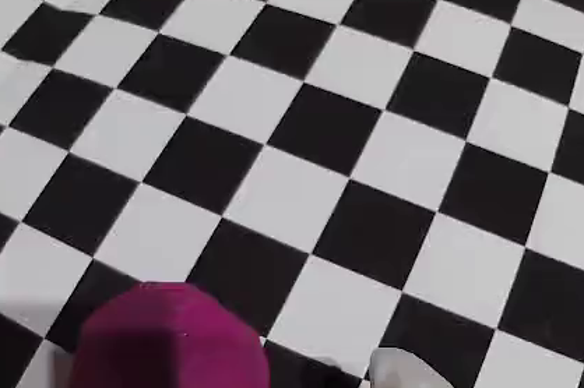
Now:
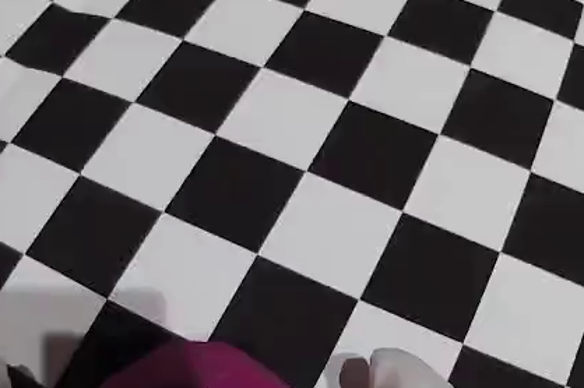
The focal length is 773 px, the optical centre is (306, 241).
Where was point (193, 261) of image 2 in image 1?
[167, 224]
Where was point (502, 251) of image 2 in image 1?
[438, 211]
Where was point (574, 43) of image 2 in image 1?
[512, 27]
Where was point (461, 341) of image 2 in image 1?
[401, 289]
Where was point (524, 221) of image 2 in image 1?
[460, 184]
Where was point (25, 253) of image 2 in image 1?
[22, 221]
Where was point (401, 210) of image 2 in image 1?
[348, 176]
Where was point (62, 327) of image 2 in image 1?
[53, 283]
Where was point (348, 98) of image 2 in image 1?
[303, 80]
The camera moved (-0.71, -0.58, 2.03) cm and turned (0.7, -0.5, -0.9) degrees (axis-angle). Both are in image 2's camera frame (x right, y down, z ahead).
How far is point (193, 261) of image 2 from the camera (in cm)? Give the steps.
Match in image 1: (167, 224)
Lens distortion: small
Corrected for the turn = (167, 224) rotated by (-0.7, 0.5, 0.9) degrees = (174, 231)
Disparity in y = 231 - 261 = -30 px
Pixels from centre = 231 - 241 = -10 px
Depth = (focal length × move down - pixels from centre × move ahead) / disparity = (773 × (-0.58) - (-10) × 2.03) / (-30) = (-448.34 - (-20.3)) / (-30) = -428.04 / (-30) = 14.3 cm
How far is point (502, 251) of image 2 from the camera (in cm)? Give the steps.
Match in image 1: (438, 211)
Lens distortion: small
Corrected for the turn = (438, 211) rotated by (-0.7, 0.5, 0.9) degrees = (445, 223)
Disparity in x = 445 - 502 = -57 px
Pixels from centre = 445 - 306 = 139 px
Depth = (focal length × move right - pixels from centre × move ahead) / disparity = (773 × (-0.71) - 139 × 2.03) / (-57) = (-548.83 - 282.17) / (-57) = -831 / (-57) = 14.6 cm
